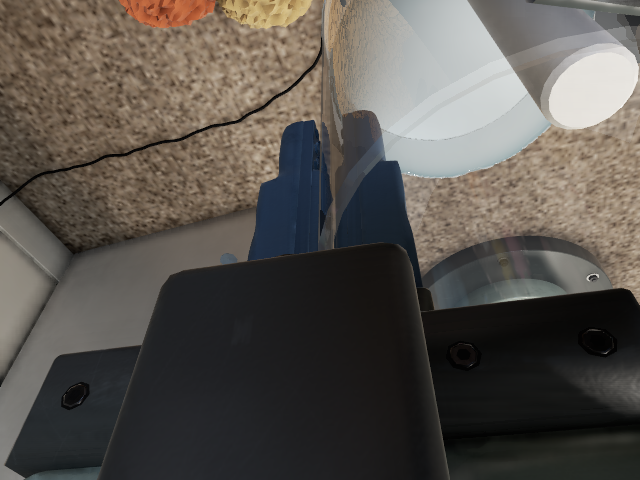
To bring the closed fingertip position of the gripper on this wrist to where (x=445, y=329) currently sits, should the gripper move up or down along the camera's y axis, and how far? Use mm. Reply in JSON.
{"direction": "down", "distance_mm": 42}

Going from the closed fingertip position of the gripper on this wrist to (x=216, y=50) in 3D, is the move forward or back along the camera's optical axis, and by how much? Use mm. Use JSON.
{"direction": "forward", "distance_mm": 627}

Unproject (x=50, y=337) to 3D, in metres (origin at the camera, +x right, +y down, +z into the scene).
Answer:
(-0.524, 0.190, 0.927)

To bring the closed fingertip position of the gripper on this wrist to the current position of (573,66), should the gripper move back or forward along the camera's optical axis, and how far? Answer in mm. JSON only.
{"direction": "back", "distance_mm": 66}

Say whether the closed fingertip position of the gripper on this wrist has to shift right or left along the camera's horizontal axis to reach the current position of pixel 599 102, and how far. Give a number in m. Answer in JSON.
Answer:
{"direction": "right", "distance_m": 0.050}

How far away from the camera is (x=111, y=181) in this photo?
97.5cm

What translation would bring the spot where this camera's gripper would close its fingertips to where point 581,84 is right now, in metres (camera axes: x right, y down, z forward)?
(0.045, -0.002, -0.064)

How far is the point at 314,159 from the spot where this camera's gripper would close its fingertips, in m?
0.023

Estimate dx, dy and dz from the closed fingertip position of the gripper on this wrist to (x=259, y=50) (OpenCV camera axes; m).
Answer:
(-0.104, -0.282, 0.626)

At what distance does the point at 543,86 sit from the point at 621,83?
14mm

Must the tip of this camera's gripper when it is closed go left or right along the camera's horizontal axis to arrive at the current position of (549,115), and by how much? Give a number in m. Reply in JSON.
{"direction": "right", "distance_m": 0.041}

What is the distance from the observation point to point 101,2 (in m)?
0.736

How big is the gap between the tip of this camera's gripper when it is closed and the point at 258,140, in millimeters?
770

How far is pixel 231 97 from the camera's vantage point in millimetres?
840

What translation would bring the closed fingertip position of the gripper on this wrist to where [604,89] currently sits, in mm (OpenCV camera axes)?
(50, -1, -63)

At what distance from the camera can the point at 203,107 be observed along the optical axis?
85.5 cm

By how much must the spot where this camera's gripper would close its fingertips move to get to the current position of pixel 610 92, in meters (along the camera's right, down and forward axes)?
(0.051, -0.001, -0.063)

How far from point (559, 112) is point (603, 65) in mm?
11

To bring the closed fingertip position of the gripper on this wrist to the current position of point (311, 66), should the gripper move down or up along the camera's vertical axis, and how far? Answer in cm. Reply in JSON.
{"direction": "up", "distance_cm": 26.0}
